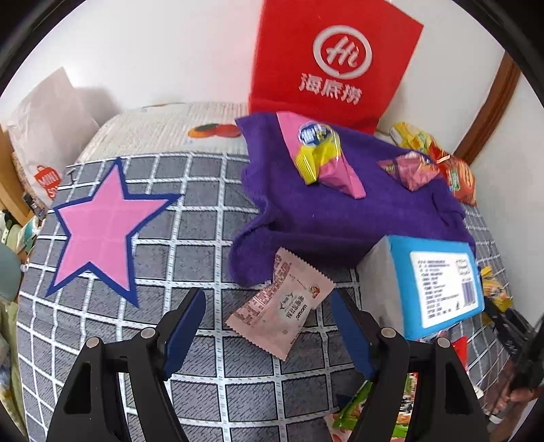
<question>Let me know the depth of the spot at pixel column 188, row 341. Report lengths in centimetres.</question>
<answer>It's 8.0 cm away.</answer>
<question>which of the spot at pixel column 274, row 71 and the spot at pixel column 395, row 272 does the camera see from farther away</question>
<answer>The spot at pixel column 274, row 71, I'd say.</answer>
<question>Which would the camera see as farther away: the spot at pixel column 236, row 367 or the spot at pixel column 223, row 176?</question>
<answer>I'd go with the spot at pixel column 223, row 176.</answer>
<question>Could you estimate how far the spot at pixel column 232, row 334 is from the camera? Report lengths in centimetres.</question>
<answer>Close to 14.5 cm.</answer>
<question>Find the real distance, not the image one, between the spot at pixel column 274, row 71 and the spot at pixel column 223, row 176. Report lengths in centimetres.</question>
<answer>That's roughly 16.8 cm.</answer>
